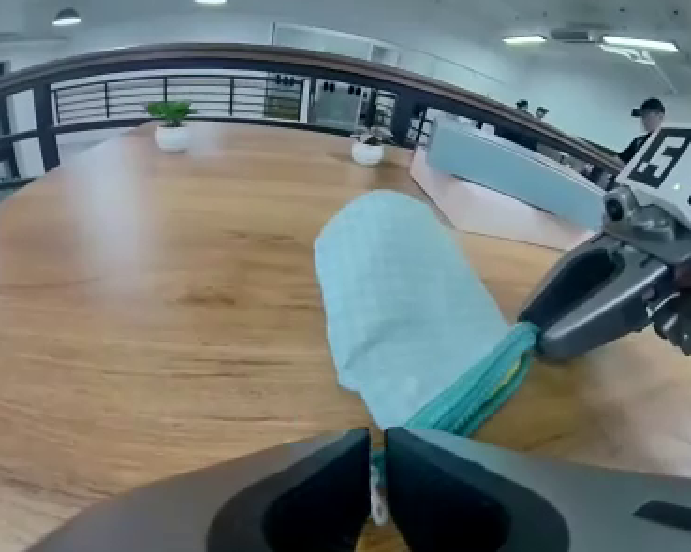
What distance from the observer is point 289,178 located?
41.1 cm

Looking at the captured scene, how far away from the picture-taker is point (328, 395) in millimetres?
146

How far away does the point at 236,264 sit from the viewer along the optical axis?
22.5 centimetres

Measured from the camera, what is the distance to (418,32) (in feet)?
14.862

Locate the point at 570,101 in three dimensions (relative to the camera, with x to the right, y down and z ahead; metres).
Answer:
(4.236, -3.476, 4.029)

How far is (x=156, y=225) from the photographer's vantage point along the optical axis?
25.5cm

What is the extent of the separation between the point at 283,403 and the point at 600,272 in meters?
0.248

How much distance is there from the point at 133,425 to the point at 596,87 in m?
6.561

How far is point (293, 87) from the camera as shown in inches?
218.06

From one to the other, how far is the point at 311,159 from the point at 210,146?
0.198 metres

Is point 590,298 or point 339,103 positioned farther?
point 339,103

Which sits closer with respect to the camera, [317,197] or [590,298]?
[590,298]

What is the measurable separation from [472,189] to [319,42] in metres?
6.874

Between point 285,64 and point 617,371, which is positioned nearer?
point 617,371

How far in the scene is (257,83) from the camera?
5243mm

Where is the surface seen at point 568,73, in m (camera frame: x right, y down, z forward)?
(4.158, -4.013, 3.844)

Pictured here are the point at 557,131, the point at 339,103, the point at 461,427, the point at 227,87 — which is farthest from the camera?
the point at 339,103

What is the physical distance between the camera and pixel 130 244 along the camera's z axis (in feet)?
0.737

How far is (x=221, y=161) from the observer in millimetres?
433

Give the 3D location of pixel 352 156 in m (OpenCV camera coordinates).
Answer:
(0.012, -0.239, 0.543)

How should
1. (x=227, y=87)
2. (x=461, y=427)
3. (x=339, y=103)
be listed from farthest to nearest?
(x=339, y=103) > (x=227, y=87) > (x=461, y=427)

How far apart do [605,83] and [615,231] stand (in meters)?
6.130

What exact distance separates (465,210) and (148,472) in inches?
15.57
